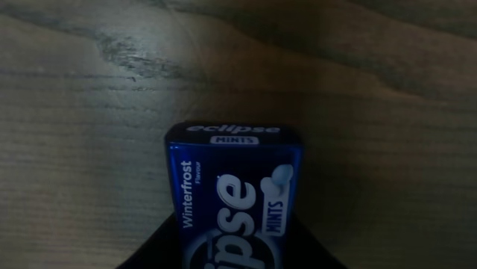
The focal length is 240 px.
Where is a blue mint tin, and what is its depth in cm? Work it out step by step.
Pixel: (235, 195)
Edge pixels: (172, 195), (294, 195)
Apparent size = 294 - 172 = 122 px
Actual size ≈ 3.3 cm
Distance = focal length × actual size / apparent size = 240 × 3.3 / 122 = 6.5 cm
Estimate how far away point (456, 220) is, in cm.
9.8
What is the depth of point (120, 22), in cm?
7.3
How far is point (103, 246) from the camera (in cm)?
9.9
